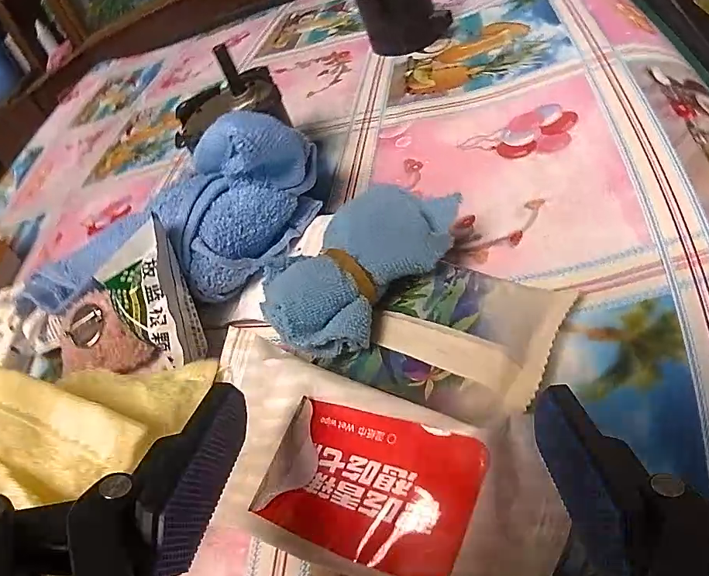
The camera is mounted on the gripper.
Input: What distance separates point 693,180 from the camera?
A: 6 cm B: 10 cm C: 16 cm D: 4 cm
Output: C
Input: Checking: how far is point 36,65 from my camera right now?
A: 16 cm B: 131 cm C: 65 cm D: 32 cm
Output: B
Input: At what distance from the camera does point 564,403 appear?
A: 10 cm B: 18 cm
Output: A
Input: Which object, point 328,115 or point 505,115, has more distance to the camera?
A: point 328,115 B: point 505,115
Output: A
